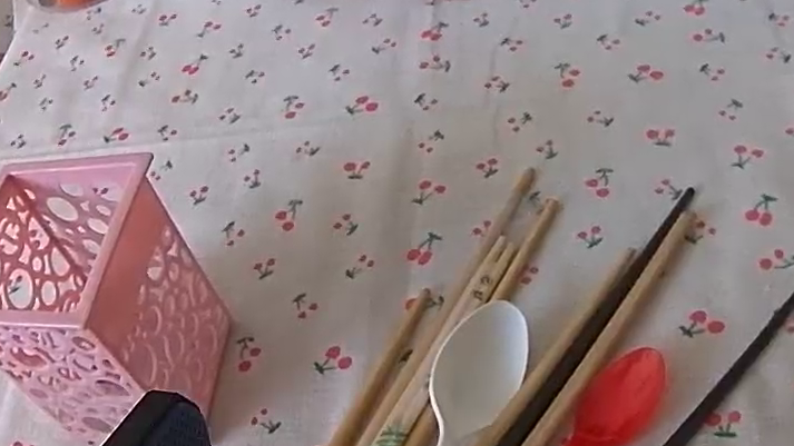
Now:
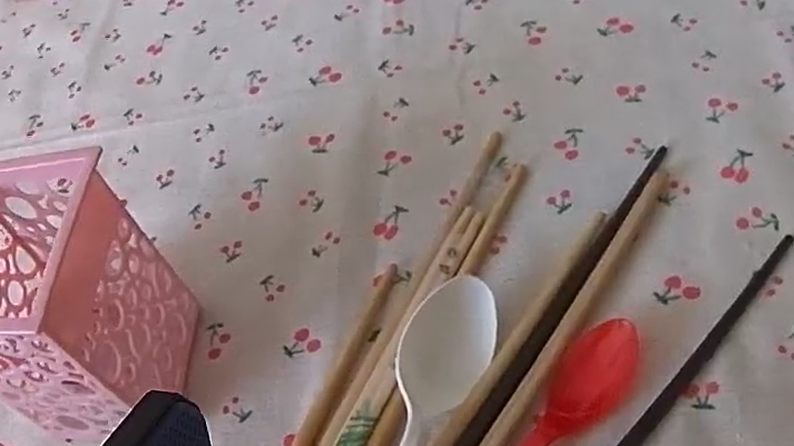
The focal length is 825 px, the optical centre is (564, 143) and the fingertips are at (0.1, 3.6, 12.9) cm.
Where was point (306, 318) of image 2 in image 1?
[338, 336]
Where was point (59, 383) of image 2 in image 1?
[93, 382]
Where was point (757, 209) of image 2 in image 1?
[779, 251]
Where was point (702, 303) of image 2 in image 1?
[725, 337]
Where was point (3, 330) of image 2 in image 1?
[45, 324]
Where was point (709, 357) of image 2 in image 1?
[731, 389]
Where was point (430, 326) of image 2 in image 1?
[463, 350]
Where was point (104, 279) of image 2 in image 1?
[145, 284]
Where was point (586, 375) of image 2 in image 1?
[613, 401]
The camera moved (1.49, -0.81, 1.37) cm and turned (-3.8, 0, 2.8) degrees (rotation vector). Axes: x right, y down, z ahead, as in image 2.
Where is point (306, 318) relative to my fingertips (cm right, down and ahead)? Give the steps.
Match in image 1: (338, 336)
Lens distortion: too large to triangulate
Depth ~ 32.3 cm
Right of the camera ~ -10.6 cm
Down from the camera ~ 7.2 cm
Offset = (right, down, depth) - fingertips = (-10.6, 7.2, 32.3) - (0.1, 3.6, 12.9) = (-10.7, 3.6, 19.4) cm
Would closing now pinch that exact spot? no
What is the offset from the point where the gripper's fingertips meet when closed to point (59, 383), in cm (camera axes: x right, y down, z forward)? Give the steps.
Match in image 1: (93, 382)
Lens distortion: too large to triangulate
Depth ~ 24.7 cm
Right of the camera ~ -18.2 cm
Down from the camera ~ 8.6 cm
Offset = (right, down, depth) - fingertips = (-18.2, 8.6, 24.7) - (0.1, 3.6, 12.9) = (-18.3, 5.0, 11.8) cm
Would closing now pinch that exact spot? no
